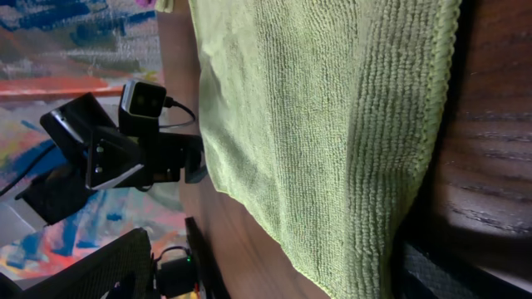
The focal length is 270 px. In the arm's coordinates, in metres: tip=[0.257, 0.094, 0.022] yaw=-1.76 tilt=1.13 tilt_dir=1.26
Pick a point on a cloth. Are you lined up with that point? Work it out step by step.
Cloth: pixel (333, 124)
Spot straight below the gripper: (351, 219)
Error right in the image ≈ -0.016 m
Error up in the image ≈ 0.037 m
Image right, in the arm's axes = (cos(yaw), sin(yaw)) = (cos(-1.76), sin(-1.76)) = (-0.188, -0.982)
Image up, in the arm's axes = (-sin(yaw), cos(yaw)) = (0.982, -0.188)
Move = error right × image right + error up × image up = -0.016 × (-0.188, -0.982) + 0.037 × (0.982, -0.188) = (0.039, 0.009) m
Goal = tip + move = (0.257, 0.094) + (0.039, 0.009) = (0.296, 0.103) m
Length of the move = √(0.039² + 0.009²) = 0.040 m
Lined up (within 0.02 m)? 0.040 ≥ 0.02, so no
